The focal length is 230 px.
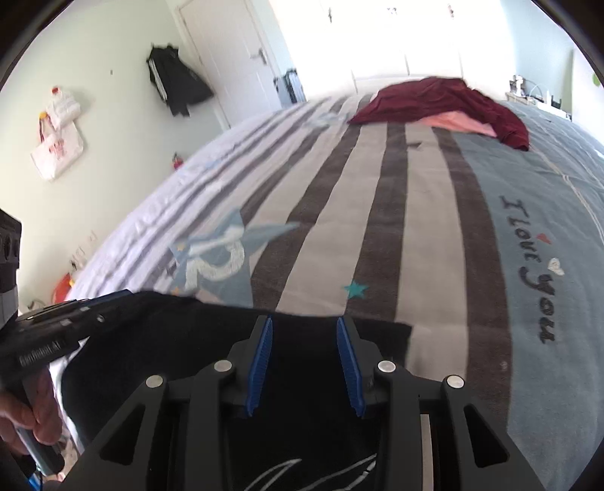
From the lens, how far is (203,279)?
255 millimetres

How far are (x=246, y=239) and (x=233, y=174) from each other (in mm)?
271

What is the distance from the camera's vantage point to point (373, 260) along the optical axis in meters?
0.206

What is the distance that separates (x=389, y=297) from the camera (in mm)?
177

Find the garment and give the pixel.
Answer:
[181,340]

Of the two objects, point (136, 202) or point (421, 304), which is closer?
point (421, 304)

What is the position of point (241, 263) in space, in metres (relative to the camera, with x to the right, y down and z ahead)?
(-0.068, 0.002, 0.252)

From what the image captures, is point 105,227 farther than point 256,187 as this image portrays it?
Yes

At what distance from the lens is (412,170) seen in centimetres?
28.7

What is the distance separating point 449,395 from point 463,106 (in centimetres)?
60.9

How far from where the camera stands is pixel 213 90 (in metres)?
2.024

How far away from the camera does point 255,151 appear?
55.5 cm

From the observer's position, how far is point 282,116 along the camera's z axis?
827 mm

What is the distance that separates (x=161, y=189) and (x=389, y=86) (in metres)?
0.798

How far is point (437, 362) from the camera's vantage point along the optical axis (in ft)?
0.430

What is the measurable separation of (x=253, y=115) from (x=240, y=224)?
2514mm

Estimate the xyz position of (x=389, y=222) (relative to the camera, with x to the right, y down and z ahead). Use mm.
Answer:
(91, -40, 231)
